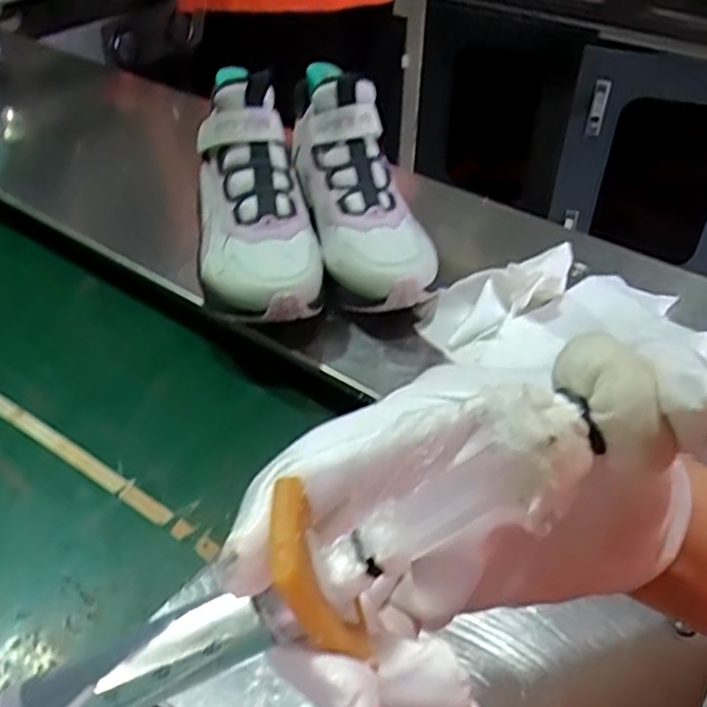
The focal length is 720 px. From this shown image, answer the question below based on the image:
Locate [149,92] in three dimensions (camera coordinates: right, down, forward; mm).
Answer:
(-314, -403, 1107)

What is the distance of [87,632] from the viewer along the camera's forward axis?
15.32 inches

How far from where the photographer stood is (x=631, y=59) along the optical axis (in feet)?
4.666

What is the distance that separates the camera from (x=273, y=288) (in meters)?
0.493

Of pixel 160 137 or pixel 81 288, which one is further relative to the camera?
pixel 160 137

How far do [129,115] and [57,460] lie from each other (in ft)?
2.669

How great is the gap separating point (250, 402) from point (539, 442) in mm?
411

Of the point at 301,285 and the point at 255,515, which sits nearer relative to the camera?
the point at 255,515

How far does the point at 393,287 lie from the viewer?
19.74 inches

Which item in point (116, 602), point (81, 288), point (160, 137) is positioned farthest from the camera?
point (160, 137)

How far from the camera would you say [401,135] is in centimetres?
192.5

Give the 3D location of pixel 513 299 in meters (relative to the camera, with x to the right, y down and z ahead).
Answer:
(0.117, -0.039, 0.525)

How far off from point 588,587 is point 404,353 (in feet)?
0.982

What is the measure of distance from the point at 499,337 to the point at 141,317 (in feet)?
0.985

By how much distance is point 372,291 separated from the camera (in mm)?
516

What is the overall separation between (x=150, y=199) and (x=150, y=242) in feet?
0.255

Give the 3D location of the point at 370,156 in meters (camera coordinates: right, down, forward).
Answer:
(0.013, -0.152, 0.552)

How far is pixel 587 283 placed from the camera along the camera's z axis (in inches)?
21.30

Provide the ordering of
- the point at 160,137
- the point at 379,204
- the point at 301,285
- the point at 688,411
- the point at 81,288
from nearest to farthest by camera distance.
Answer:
1. the point at 688,411
2. the point at 301,285
3. the point at 379,204
4. the point at 81,288
5. the point at 160,137

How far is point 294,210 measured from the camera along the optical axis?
1.759ft

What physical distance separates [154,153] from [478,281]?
796 mm

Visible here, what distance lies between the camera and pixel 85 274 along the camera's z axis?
0.654 meters
